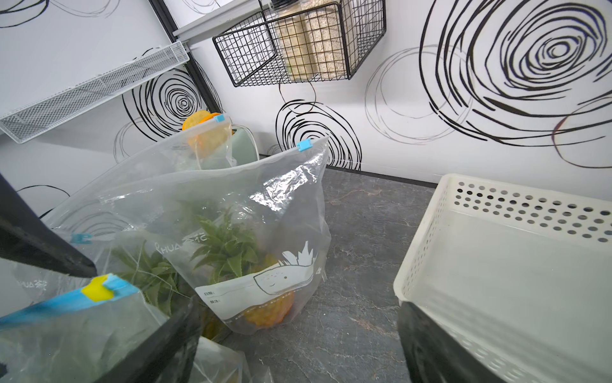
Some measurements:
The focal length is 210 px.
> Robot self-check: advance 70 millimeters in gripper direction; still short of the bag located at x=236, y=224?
yes
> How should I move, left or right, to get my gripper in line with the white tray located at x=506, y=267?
right
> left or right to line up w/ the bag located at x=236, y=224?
left
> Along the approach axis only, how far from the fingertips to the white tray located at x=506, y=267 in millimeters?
190 millimeters
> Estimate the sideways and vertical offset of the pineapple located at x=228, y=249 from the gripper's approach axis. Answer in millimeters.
90 millimeters to the left; 90 millimeters down
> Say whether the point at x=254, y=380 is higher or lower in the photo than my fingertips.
lower
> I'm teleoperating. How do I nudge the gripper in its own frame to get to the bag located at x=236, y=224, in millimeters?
76 millimeters to the left; 57 millimeters down; 145 millimeters forward
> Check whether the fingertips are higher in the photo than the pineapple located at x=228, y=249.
no
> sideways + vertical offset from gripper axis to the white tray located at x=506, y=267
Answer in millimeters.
324 millimeters to the right; 163 millimeters down
